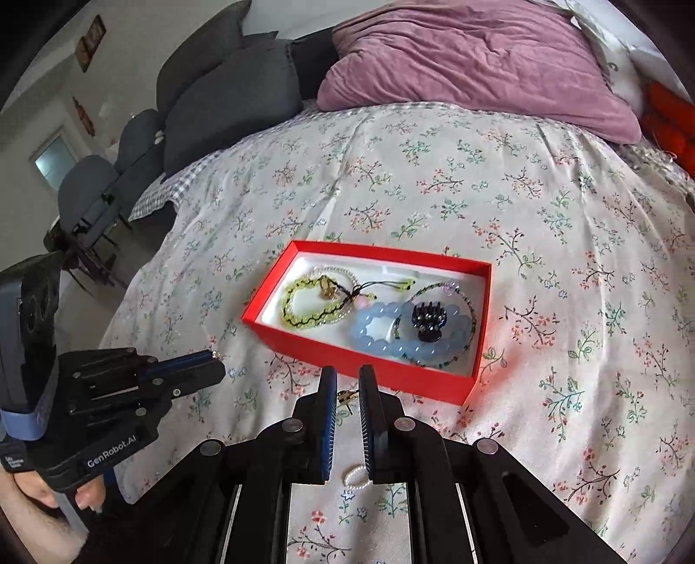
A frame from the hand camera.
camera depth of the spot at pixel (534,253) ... 0.219 m
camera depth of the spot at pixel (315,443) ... 0.074 m
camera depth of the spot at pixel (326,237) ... 0.312 m
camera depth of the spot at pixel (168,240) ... 0.564 m
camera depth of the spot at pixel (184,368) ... 0.141 m
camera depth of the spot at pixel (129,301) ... 0.419 m
